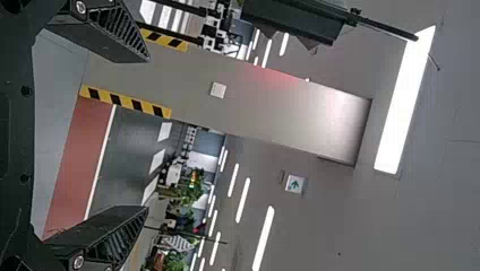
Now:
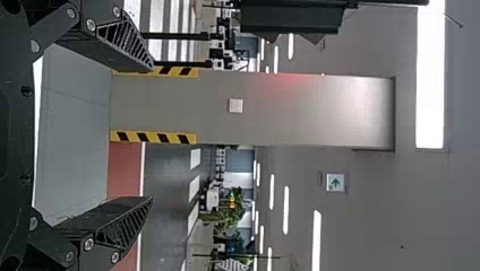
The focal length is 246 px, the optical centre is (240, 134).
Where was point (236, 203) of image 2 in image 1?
[195, 184]
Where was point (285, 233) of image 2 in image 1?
[237, 222]
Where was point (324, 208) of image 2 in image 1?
[278, 205]
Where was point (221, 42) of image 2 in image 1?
[216, 20]
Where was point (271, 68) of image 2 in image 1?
[260, 60]
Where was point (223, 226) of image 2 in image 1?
[178, 203]
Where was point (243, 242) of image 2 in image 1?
[195, 222]
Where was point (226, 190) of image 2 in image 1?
[189, 169]
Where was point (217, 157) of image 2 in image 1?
[187, 135]
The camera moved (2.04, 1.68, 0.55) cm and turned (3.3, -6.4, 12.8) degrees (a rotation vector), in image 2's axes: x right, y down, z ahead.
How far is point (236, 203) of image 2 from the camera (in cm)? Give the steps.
Same point in image 1: (195, 184)
Lens distortion: small
With the camera's turn undone = (195, 184) rotated by (-3.3, 6.4, -12.8) degrees = (236, 204)
Parallax in y = 204 − 203 = 1 px, too small to triangulate
Depth by eye ≈ 711.7 cm
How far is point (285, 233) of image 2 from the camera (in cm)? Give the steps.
Same point in image 1: (237, 222)
Lens distortion: small
With the camera's turn undone = (237, 222) rotated by (-3.3, 6.4, -12.8) degrees = (286, 234)
Parallax in x = 286 − 285 = 1 px, too small to triangulate
Depth by eye ≈ 540.8 cm
